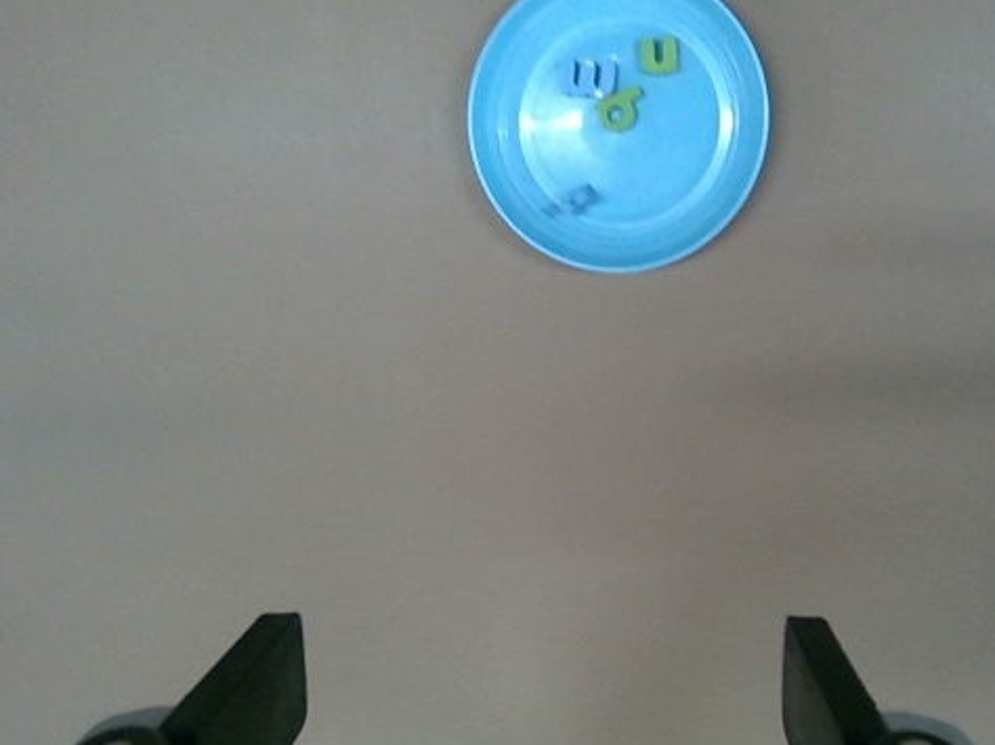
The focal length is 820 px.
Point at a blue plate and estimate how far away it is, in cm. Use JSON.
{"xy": [618, 110], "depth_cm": 55.0}
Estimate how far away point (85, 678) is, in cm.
69.6
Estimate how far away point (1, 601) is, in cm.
68.4
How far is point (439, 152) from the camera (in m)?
0.574
